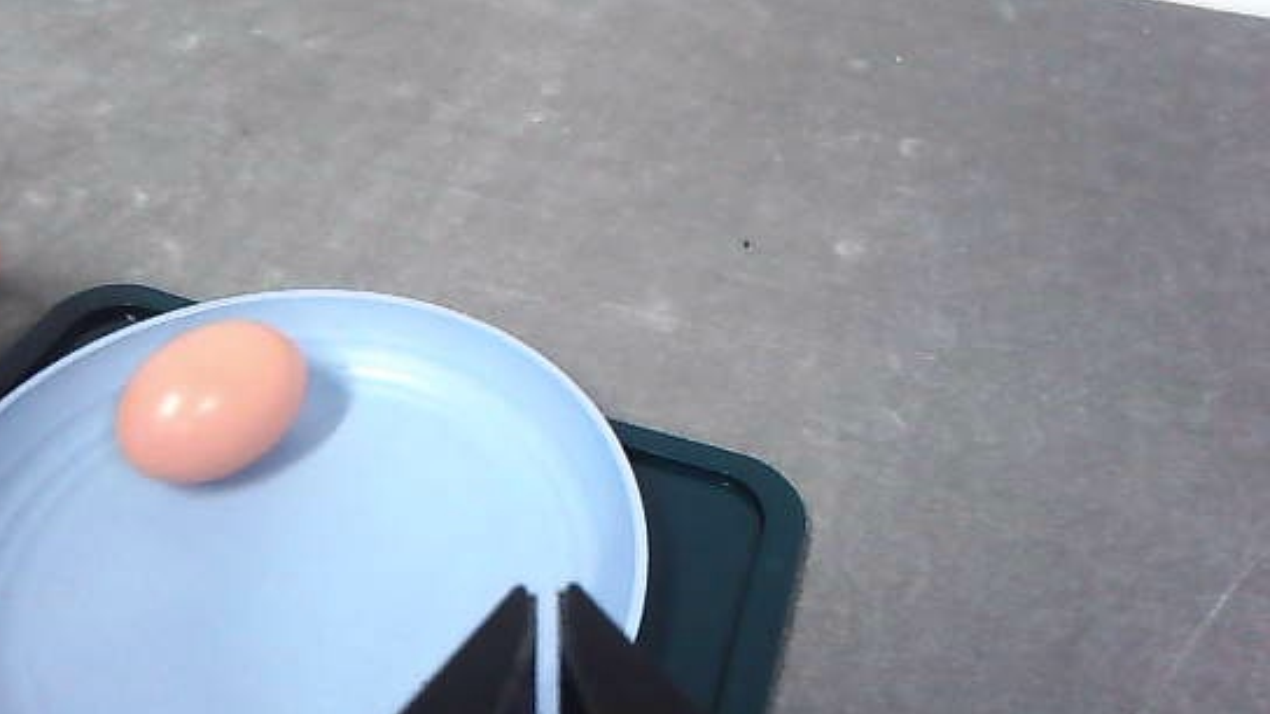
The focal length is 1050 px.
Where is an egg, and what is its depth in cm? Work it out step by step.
Position in the image: (213, 400)
Endpoints: (126, 457), (295, 345)
Size in pixels = √((295 - 126)² + (457 - 345)²) = 203 px
Actual size ≈ 5.8 cm
Distance from the camera = focal length · actual size / size in pixels = 1050 · 5.8 / 203 = 30.0 cm
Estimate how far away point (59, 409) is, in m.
0.314
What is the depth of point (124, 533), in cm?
30.6
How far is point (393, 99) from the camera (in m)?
0.487
